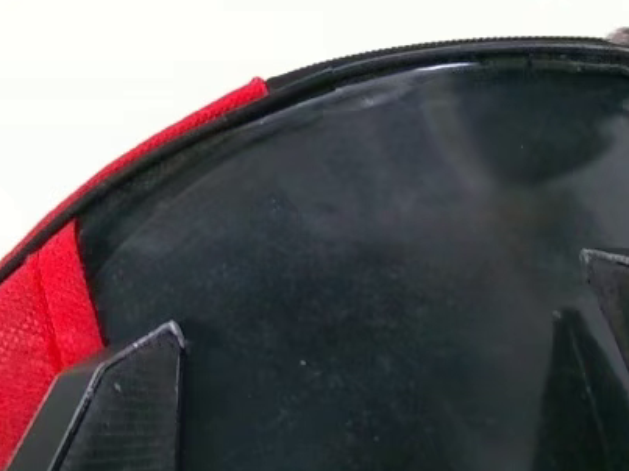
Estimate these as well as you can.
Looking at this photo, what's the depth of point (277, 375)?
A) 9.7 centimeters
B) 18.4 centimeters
A) 9.7 centimeters
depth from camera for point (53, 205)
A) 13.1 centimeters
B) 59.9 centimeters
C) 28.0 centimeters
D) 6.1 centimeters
A) 13.1 centimeters
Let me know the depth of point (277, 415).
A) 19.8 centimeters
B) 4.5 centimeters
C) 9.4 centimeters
C) 9.4 centimeters
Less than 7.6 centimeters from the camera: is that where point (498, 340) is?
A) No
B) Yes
A) No
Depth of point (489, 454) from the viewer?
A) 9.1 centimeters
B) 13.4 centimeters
A) 9.1 centimeters
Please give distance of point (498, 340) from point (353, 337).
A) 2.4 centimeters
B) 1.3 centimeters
A) 2.4 centimeters
